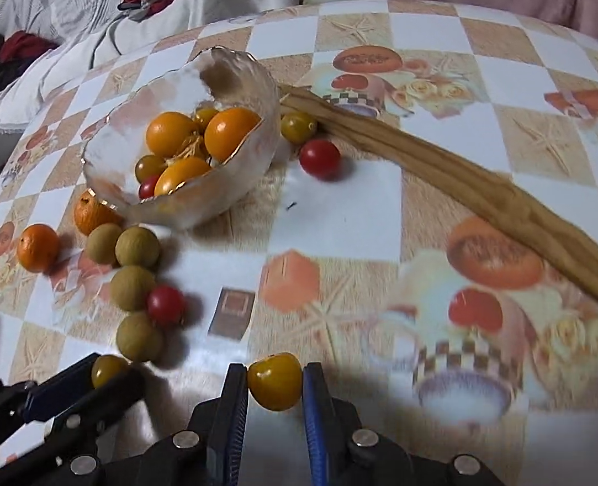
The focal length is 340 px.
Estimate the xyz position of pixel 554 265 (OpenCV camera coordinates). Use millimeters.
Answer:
(124, 6, 130)

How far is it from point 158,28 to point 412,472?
89.6cm

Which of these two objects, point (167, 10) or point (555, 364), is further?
point (167, 10)

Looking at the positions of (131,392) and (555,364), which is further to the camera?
(131,392)

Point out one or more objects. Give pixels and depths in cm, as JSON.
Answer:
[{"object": "yellow cherry tomato", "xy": [274, 380], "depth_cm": 11.2}]

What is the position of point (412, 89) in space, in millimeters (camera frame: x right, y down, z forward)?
(79, -108, 209)

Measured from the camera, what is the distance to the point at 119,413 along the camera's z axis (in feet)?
0.398

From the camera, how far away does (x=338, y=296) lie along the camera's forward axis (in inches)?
6.00

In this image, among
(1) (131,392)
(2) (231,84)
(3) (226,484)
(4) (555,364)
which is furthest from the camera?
(2) (231,84)

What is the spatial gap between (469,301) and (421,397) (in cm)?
4.7

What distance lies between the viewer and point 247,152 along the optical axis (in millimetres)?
151

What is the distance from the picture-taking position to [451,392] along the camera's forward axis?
0.120 m

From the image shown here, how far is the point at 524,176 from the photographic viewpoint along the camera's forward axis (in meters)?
0.161

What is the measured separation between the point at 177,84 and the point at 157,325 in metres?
0.165

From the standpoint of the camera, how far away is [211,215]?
170 millimetres

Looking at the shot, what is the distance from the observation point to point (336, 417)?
85 mm

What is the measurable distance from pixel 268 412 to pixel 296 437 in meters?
0.017

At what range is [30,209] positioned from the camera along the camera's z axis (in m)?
0.264
